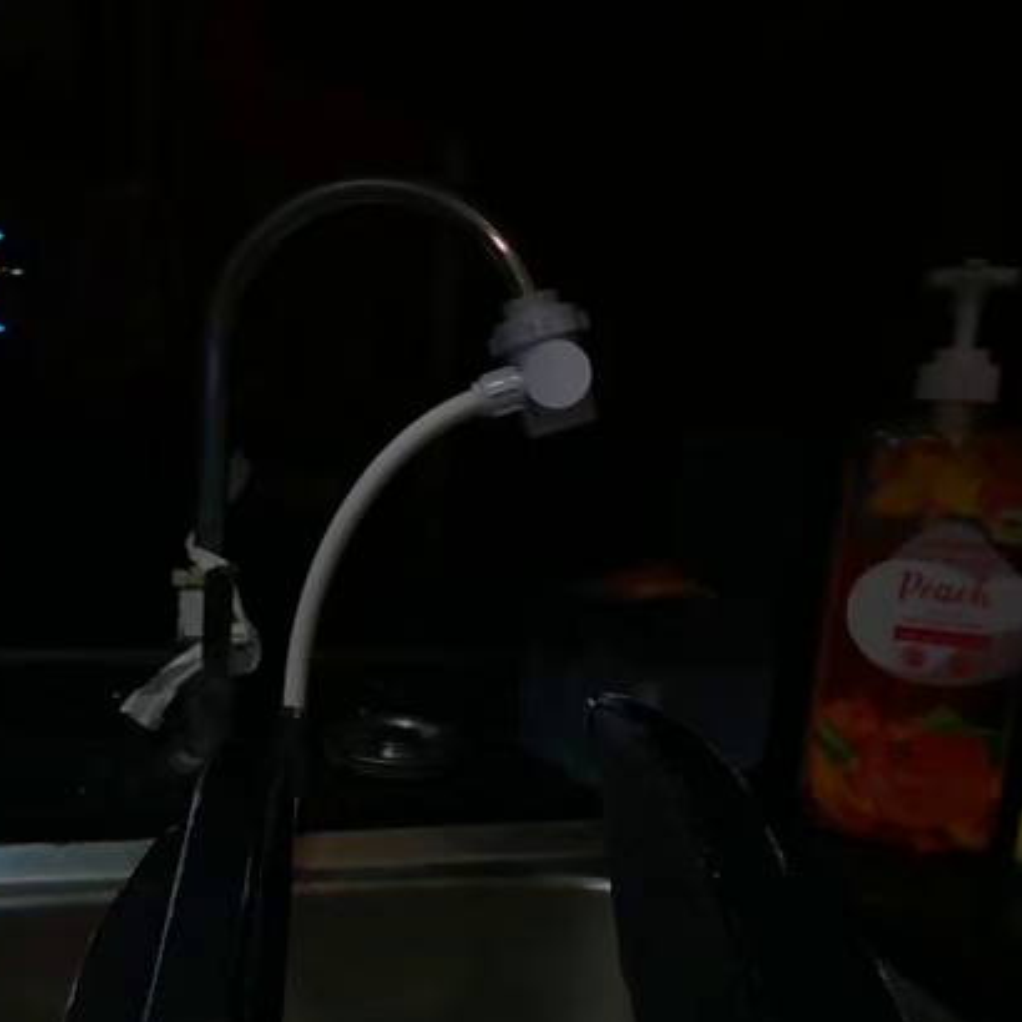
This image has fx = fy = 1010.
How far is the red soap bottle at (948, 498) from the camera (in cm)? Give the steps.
Actual span ≈ 27.0 cm
Opposite edges: (890, 841), (988, 264)
Span in the image = √((988 − 890)² + (841 − 264)²) = 585 px
Depth = focal length × actual span / span in the image = 1010 × 27.0 / 585 = 46.6 cm
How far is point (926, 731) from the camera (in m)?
0.47
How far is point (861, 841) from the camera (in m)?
0.49
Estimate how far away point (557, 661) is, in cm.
55.5
